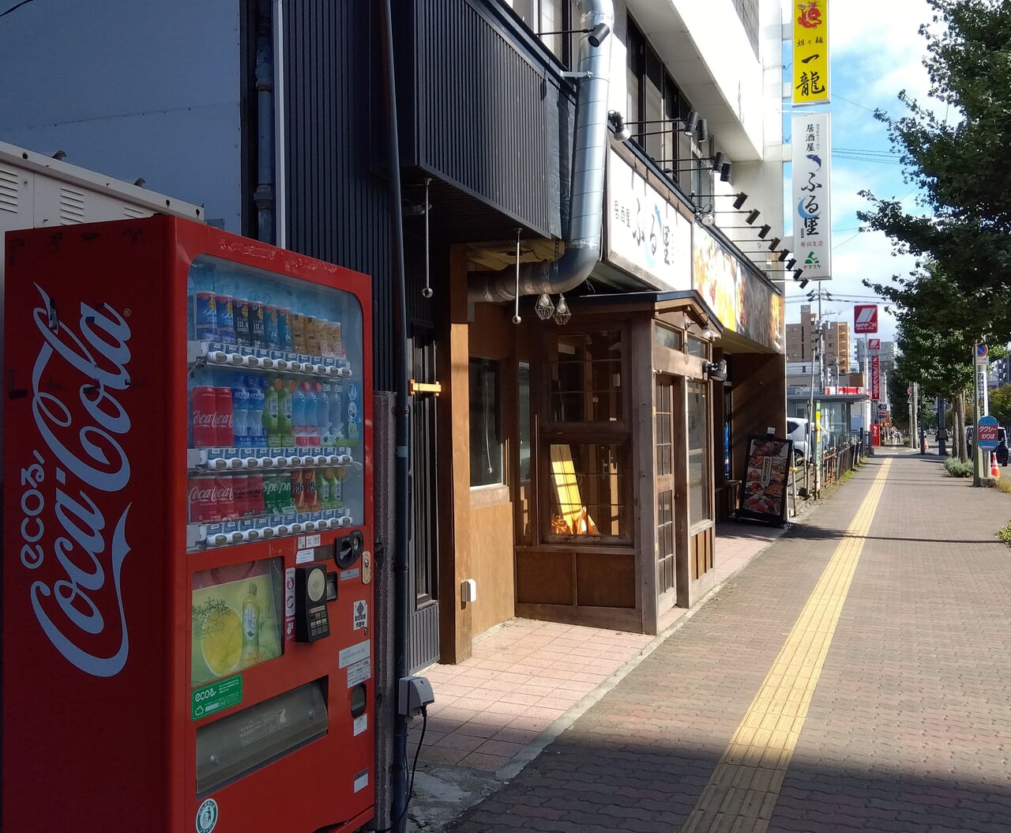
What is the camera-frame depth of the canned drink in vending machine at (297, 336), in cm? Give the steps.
Opposite edges: (298, 313), (298, 354)
Real size across the line of sight ≈ 16.3 cm
Size in pixels = 354 - 313 = 41 px
Focal length ≈ 960 px
Depth = focal length · real size / size in pixels = 960 · 16.3 / 41 = 381.7 cm
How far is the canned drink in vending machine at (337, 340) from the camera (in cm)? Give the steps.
Opposite edges: (333, 321), (338, 358)
Real size across the line of sight ≈ 16.2 cm
Size in pixels = √((338 - 333)² + (358 - 321)²) = 37 px
Depth = focal length · real size / size in pixels = 960 · 16.2 / 37 = 420.3 cm
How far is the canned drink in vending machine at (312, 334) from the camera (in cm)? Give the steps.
Opposite edges: (311, 316), (313, 356)
Real size across the line of sight ≈ 16.4 cm
Size in pixels = √((313 - 311)² + (356 - 316)²) = 40 px
Depth = focal length · real size / size in pixels = 960 · 16.4 / 40 = 393.6 cm
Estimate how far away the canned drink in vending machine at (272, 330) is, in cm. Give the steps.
Opposite edges: (271, 305), (270, 349)
Real size across the line of sight ≈ 17.0 cm
Size in pixels = √((271 - 270)² + (349 - 305)²) = 44 px
Depth = focal length · real size / size in pixels = 960 · 17.0 / 44 = 370.9 cm
